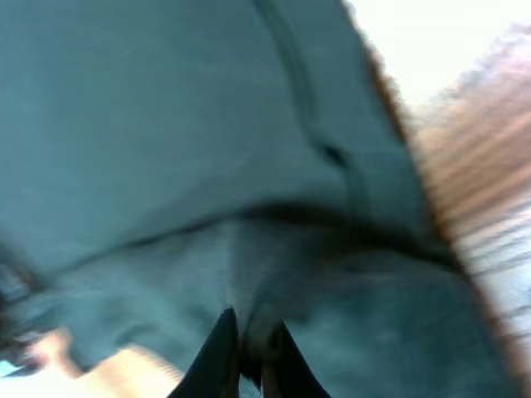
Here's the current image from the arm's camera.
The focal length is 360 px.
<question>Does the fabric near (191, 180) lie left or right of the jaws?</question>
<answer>left</answer>
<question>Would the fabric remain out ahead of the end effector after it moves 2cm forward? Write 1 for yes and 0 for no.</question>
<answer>1</answer>
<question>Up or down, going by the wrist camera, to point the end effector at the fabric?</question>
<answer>up</answer>
